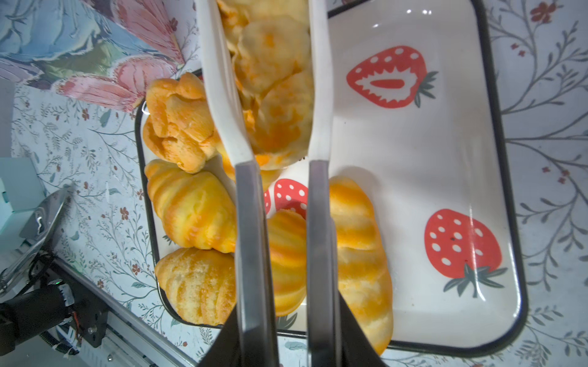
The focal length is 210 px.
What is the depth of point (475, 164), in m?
0.15
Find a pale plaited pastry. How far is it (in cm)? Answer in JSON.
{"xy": [194, 274], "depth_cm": 20.1}
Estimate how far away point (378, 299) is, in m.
0.15
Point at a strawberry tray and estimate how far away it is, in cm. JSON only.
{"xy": [419, 139], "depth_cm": 16.5}
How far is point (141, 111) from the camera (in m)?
0.26
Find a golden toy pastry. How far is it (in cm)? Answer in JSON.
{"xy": [193, 204], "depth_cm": 19.4}
